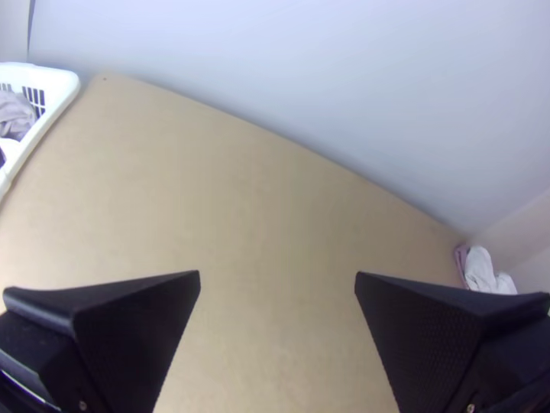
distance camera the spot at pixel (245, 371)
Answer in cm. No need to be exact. 26 centimetres.
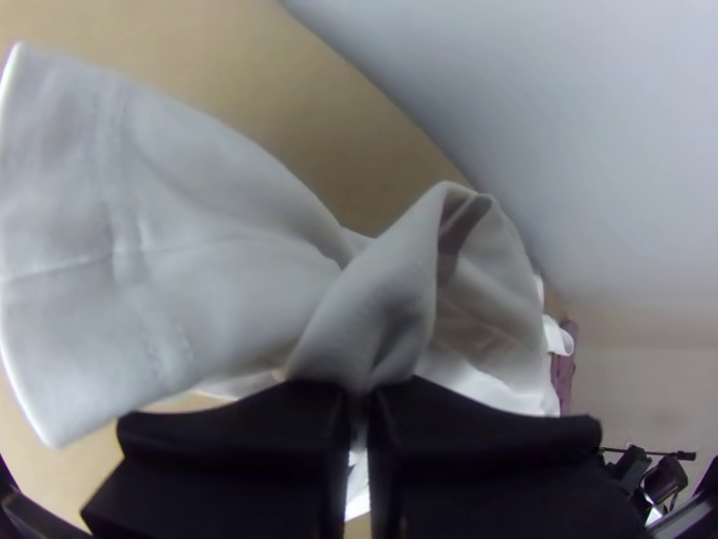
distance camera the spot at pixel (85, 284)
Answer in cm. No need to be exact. 11 centimetres.
